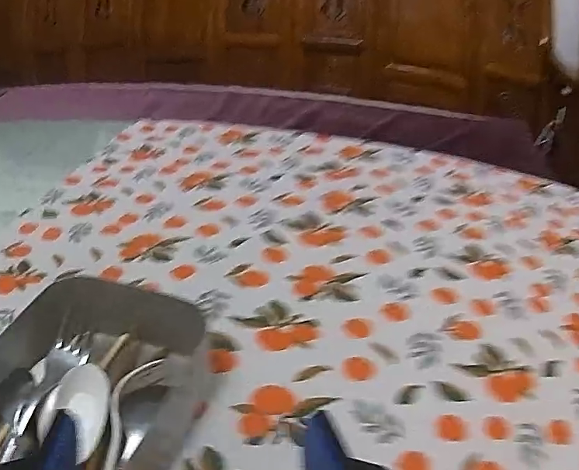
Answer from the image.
Input: Depth of the spot at pixel column 57, row 70 from the viewer? (in centimeters)
Output: 141.3 cm
Input: If you measured straight from the spot at pixel column 74, row 403 to the spot at pixel column 199, row 154 with a ruler, what would you get? (in centimeters)
Output: 41.3 cm
Input: Which is closer to the camera if you compare the spot at pixel column 74, row 403 and the spot at pixel column 499, row 202?
Output: The spot at pixel column 74, row 403
Input: Which one's nearer, the spot at pixel column 199, row 154 or the spot at pixel column 512, row 286?
Output: The spot at pixel column 512, row 286
Input: How far is the spot at pixel column 446, row 222 to the spot at pixel column 499, row 202? (in centimeters)
Output: 10.7 cm
